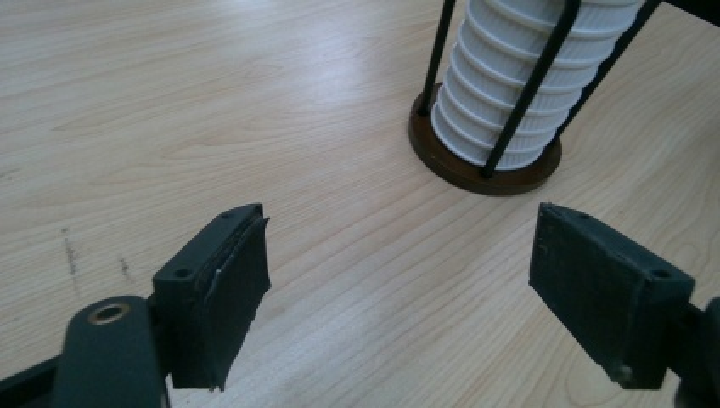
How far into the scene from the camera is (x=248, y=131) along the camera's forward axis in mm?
243

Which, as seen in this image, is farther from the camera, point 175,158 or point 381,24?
point 381,24

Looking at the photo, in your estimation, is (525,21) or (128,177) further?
(128,177)

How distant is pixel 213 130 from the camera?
24.0 centimetres

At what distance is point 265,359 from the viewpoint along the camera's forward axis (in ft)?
0.530

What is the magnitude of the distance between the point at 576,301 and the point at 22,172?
27.0 cm

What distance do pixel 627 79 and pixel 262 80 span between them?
32.7cm

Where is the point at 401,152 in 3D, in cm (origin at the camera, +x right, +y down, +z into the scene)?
(2.9, -3.4, 24.8)

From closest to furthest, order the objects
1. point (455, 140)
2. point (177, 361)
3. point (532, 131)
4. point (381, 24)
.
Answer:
1. point (177, 361)
2. point (532, 131)
3. point (455, 140)
4. point (381, 24)

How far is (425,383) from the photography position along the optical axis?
163 millimetres

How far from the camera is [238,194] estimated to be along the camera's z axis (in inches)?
8.33

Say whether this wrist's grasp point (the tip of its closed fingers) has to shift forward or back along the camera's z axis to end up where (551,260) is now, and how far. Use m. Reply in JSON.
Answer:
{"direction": "back", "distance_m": 0.023}

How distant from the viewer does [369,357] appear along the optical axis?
0.548ft

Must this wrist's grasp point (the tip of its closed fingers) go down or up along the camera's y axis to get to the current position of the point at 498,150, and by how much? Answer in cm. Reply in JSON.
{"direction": "up", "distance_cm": 3.7}

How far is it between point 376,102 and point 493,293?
15.8 cm

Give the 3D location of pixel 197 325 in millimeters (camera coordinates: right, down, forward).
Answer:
(-28, 21, 64)

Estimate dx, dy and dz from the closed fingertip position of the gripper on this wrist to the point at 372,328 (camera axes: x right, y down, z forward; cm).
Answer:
(-0.4, 5.3, 6.2)

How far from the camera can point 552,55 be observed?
0.160 m

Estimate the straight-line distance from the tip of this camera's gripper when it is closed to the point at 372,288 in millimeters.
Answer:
83

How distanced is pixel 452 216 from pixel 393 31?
0.206 meters

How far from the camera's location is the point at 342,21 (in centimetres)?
34.0

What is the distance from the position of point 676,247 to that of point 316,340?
0.225m

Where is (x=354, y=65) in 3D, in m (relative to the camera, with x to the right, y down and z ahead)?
(-0.004, -0.112, 0.300)

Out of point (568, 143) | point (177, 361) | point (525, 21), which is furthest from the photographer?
point (568, 143)

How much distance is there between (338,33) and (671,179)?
0.285 meters

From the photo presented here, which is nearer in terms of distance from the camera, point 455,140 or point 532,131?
point 532,131

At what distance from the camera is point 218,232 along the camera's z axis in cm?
7.9
